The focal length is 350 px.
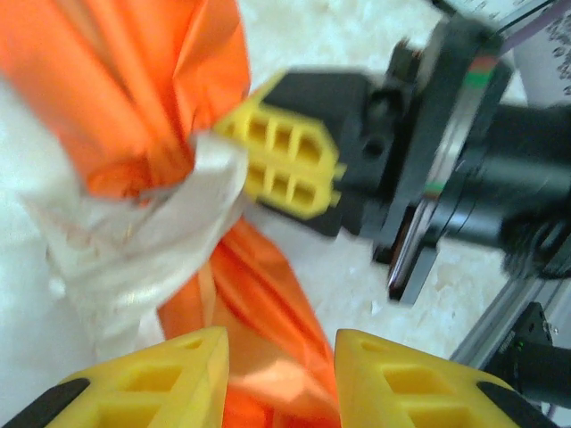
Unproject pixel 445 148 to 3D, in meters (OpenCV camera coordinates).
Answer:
(0.049, -0.020, 0.103)

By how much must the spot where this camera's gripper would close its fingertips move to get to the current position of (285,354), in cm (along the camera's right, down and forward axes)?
(0.1, 2.3, 5.3)

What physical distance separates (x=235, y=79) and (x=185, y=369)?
6.76 inches

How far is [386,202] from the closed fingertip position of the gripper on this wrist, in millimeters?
58

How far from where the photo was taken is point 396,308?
1.049 ft

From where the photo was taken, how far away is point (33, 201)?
6.87 inches

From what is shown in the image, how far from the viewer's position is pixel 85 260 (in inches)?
5.65

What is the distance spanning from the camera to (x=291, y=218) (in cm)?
14.5

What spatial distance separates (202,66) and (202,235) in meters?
0.10

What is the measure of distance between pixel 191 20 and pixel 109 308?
0.450 ft

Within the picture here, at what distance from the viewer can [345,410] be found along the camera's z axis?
0.267 feet

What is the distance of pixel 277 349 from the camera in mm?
148

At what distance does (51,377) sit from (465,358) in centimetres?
37.8

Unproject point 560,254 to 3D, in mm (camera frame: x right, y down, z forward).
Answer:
(94, 13, 116)

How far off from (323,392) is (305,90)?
0.12 metres

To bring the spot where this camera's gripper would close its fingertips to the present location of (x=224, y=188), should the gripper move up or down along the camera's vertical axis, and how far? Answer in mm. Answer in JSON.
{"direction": "up", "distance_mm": 46}

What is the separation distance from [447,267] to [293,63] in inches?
10.26

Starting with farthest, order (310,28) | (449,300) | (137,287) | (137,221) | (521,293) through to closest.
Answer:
(521,293)
(449,300)
(310,28)
(137,221)
(137,287)

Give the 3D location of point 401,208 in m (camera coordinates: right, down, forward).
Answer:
(0.040, -0.003, 0.116)

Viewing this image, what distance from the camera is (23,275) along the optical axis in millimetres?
170

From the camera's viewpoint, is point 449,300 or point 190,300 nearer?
point 190,300

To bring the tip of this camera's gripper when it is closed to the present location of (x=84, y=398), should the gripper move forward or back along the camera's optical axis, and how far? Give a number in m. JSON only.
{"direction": "back", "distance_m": 0.035}

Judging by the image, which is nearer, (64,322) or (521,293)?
(64,322)

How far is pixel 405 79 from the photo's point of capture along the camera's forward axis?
0.548 feet

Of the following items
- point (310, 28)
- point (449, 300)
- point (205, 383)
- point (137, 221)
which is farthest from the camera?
point (449, 300)

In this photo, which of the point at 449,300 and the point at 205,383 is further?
the point at 449,300

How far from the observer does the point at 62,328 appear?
17.6cm
